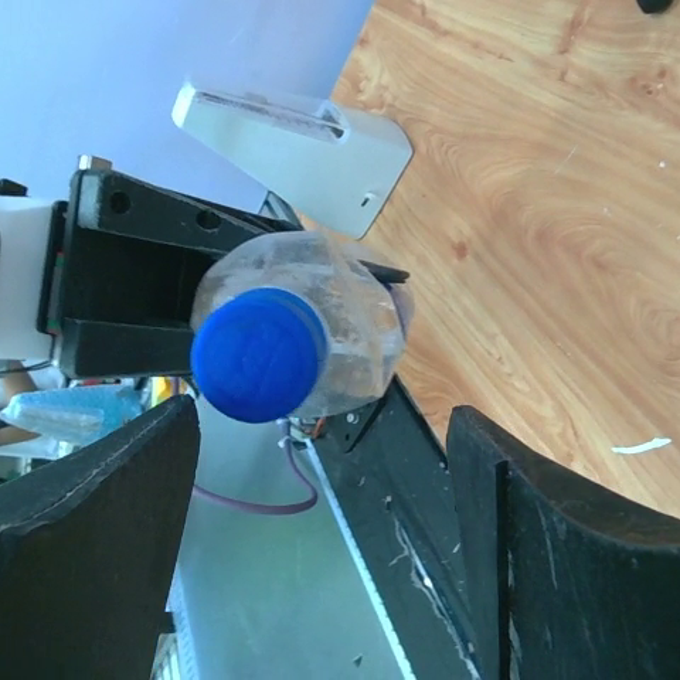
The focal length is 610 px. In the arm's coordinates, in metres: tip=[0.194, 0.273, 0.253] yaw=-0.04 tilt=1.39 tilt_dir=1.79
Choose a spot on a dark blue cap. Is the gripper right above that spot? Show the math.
Dark blue cap: pixel (261, 336)
Going straight down, the gripper lands at: (321, 410)
Gap right in the image ~ 0.008 m, after correcting for the viewing angle (in raw pixels, the point is left of the landing spot)
Gap up in the image ~ 0.012 m
Image right, in the arm's axes = (cos(yaw), sin(yaw)) = (cos(-0.04), sin(-0.04)) = (0.999, -0.040)
Image up, in the arm's axes = (-sin(yaw), cos(yaw)) = (0.040, 0.999)
Move = gap right * image right + gap up * image up = 0.008 * (0.999, -0.040) + 0.012 * (0.040, 0.999) = (0.008, 0.012) m
Goal = tip + move = (0.194, 0.273) + (0.008, 0.012) = (0.202, 0.285) m
Length of the move = sqrt(0.008**2 + 0.012**2) = 0.014 m
Lined up (within 0.02 m)? 0.014 < 0.02, so yes
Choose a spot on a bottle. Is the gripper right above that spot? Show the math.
Bottle: pixel (299, 319)
Going straight down, the gripper lands at: (321, 410)
Gap right in the image ~ 0.014 m, after correcting for the viewing angle (in raw pixels, the point is left of the landing spot)
Gap up in the image ~ 0.016 m
Image right, in the arm's axes = (cos(yaw), sin(yaw)) = (cos(-0.04), sin(-0.04)) = (0.999, -0.040)
Image up, in the arm's axes = (-sin(yaw), cos(yaw)) = (0.040, 0.999)
Move = gap right * image right + gap up * image up = 0.014 * (0.999, -0.040) + 0.016 * (0.040, 0.999) = (0.015, 0.015) m
Goal = tip + move = (0.194, 0.273) + (0.015, 0.015) = (0.209, 0.288) m
Length of the move = sqrt(0.015**2 + 0.015**2) = 0.021 m
Lined up (within 0.02 m)? 0.021 >= 0.02, so no
